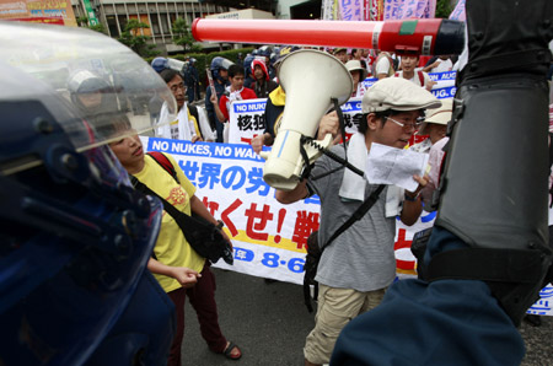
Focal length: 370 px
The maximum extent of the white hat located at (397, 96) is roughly 0.25 m.
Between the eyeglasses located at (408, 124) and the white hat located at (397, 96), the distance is 0.11 m.
